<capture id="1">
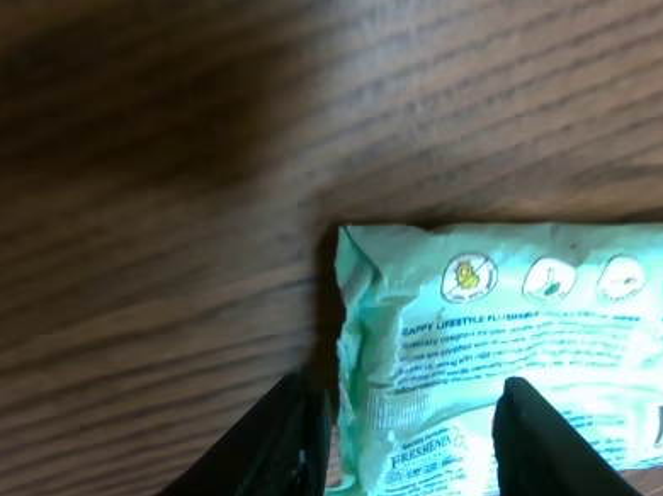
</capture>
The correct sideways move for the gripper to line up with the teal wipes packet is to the right.
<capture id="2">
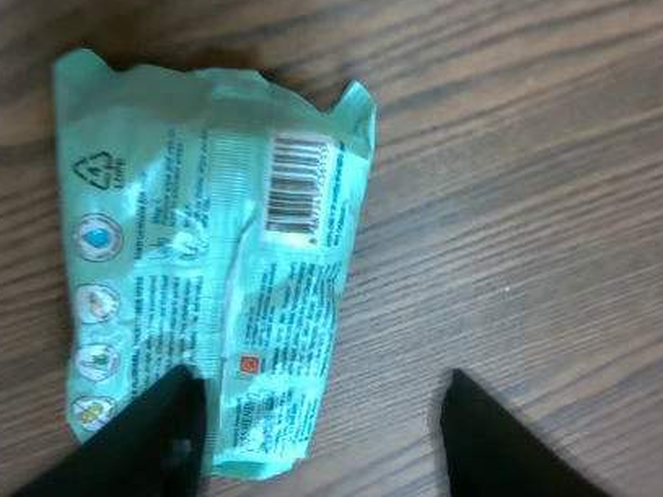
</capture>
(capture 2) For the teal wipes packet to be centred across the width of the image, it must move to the right.
